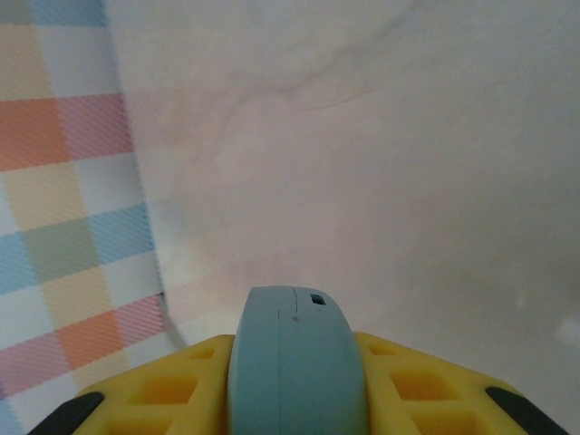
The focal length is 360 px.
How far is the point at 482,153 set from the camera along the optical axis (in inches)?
3.88

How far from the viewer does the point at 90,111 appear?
1.663 ft

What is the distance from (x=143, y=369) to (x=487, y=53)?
11.0 cm

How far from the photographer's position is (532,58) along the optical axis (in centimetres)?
8.3

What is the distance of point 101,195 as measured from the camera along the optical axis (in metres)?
0.547

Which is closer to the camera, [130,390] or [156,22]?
[130,390]

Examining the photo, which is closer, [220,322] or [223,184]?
[223,184]

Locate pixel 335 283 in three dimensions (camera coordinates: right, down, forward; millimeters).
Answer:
(24, 31, 172)

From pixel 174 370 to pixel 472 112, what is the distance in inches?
3.90

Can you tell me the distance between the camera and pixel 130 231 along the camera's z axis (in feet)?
1.933

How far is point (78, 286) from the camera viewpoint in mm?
564

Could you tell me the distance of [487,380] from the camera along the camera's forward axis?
0.065 m

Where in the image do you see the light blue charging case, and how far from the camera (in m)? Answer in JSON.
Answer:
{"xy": [294, 362], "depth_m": 0.068}

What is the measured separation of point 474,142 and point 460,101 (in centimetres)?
1.2

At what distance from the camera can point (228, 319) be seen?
325 mm

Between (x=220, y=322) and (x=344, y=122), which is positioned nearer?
(x=344, y=122)

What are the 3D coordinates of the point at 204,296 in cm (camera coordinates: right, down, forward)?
(-8.5, 8.2, 37.3)

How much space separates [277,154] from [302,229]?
41 mm
